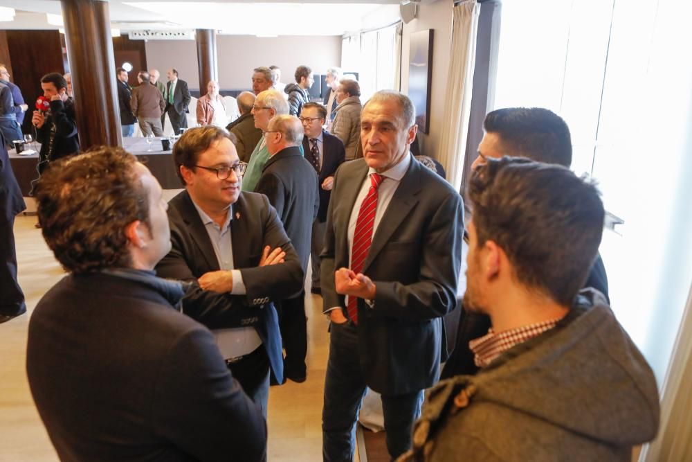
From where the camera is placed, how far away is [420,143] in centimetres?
594

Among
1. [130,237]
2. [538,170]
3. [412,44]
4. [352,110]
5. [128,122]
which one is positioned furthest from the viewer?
[128,122]

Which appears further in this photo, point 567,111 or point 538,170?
point 567,111

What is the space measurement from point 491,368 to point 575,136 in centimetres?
249

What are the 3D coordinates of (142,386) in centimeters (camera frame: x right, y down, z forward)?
(-37, 28, 91)

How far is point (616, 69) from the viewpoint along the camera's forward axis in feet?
8.29

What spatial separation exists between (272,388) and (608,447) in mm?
2457

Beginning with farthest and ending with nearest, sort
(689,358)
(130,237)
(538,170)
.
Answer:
(689,358)
(130,237)
(538,170)

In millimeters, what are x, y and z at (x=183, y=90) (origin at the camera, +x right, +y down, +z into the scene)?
(-3261, -2811, 10023)

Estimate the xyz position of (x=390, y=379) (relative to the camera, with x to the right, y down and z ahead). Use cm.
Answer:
(16, 53, 178)

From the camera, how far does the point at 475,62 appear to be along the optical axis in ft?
13.0

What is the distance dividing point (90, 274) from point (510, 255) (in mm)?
784

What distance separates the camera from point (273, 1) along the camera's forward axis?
5.55m

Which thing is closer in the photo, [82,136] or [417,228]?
[417,228]

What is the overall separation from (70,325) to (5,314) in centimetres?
358

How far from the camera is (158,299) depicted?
1.00 metres

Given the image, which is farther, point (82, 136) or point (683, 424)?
point (82, 136)

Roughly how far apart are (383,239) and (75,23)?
4929 millimetres

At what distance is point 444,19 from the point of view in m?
4.89

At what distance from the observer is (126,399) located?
91 cm

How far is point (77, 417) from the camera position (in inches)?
37.1

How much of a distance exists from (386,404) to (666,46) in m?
1.66

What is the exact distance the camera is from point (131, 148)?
6828mm
